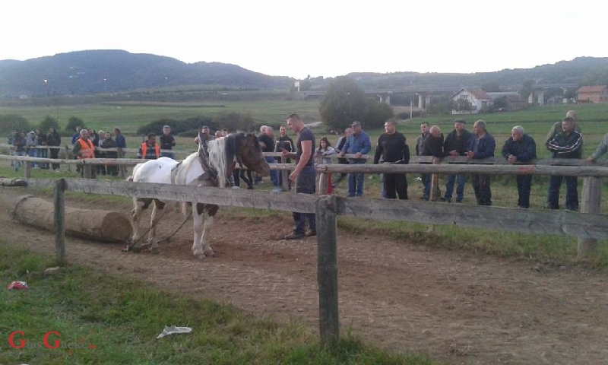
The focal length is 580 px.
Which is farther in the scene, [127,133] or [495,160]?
[127,133]

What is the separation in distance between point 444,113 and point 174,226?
45.2m

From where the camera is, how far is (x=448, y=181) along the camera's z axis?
1222 centimetres

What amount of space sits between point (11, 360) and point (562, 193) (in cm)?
1206

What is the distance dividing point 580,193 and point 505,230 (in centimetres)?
1009

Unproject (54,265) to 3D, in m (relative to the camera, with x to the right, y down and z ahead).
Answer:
(-3.41, 1.13, 7.94)

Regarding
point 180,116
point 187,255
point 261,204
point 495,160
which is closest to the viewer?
point 261,204

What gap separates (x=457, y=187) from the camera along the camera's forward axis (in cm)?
1240

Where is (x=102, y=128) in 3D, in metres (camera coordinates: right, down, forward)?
(-20.15, -5.43, 58.09)

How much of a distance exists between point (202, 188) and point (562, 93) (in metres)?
76.5

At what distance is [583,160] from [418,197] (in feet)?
14.0

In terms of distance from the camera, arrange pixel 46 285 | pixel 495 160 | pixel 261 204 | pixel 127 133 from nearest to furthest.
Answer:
pixel 261 204 < pixel 46 285 < pixel 495 160 < pixel 127 133

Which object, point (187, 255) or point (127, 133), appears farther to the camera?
point (127, 133)

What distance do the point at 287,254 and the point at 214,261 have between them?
1.12 meters

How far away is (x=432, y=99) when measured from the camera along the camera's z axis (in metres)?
70.1

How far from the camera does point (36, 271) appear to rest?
304 inches

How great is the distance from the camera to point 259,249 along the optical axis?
9453mm

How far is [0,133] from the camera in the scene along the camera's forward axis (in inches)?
2071

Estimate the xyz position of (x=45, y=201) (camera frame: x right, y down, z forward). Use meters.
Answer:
(-5.18, 0.39, 11.67)

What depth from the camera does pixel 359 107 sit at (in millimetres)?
38625

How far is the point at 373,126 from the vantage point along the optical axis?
4088 centimetres

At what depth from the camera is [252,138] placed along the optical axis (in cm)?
939

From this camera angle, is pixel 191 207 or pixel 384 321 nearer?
pixel 384 321
